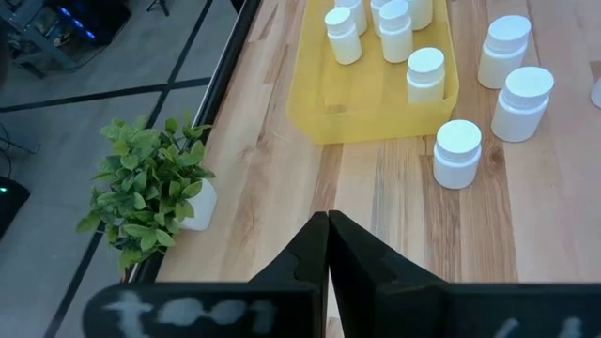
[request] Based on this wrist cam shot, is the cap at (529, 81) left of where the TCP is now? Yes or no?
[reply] No
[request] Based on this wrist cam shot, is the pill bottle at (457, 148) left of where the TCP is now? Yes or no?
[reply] No
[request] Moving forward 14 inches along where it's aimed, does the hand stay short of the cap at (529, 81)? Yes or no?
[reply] No
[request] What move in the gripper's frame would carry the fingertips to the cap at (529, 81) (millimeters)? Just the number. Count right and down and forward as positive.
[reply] [189, -40, 182]
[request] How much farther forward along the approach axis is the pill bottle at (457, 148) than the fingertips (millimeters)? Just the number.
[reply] 155
